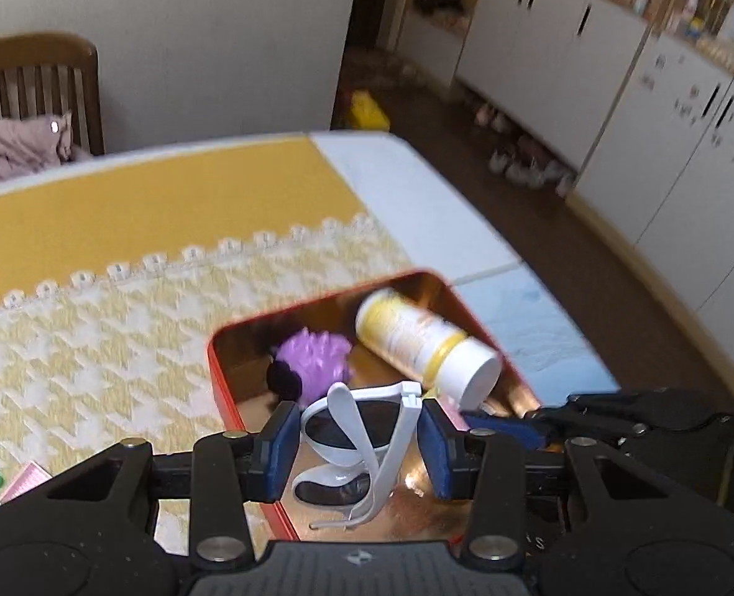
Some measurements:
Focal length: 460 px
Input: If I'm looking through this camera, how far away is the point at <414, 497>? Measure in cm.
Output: 28.3
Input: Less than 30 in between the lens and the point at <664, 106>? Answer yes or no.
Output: no
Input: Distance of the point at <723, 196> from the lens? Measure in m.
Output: 1.351
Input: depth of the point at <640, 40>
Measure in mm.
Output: 1439
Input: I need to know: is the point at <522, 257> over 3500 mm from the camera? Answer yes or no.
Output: no
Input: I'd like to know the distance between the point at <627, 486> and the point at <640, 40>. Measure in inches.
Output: 80.4
